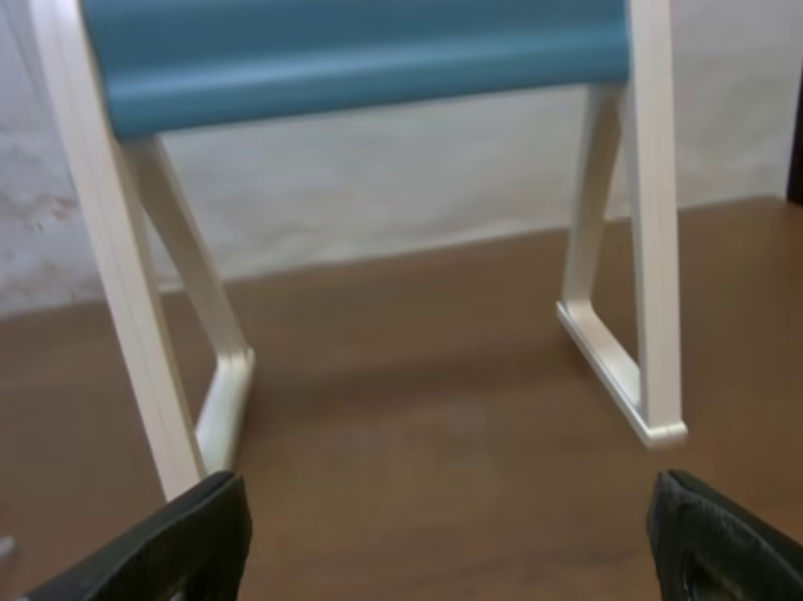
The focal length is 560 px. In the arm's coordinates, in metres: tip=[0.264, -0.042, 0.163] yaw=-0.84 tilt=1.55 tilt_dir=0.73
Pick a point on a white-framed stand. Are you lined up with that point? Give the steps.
White-framed stand: at (419, 70)
Going straight down, the gripper lands: below the picture
Offset right in the picture ≈ -0.016 m
Offset up in the picture ≈ 0.226 m
Picture right, in the arm's axes = (cos(yaw), sin(yaw)) = (cos(-0.84), sin(-0.84)) = (0.667, -0.745)
Picture up, in the arm's axes = (-sin(yaw), cos(yaw)) = (0.745, 0.667)
Move = offset right · picture right + offset up · picture up = -0.016 · (0.667, -0.745) + 0.226 · (0.745, 0.667) = (0.158, 0.163) m
Goal = tip + move = (0.264, -0.042) + (0.158, 0.163) = (0.422, 0.121) m
Distance to move = √(0.158² + 0.163²) = 0.227 m
Lined up (within 0.02 m)? 0.227 ≥ 0.02, so no
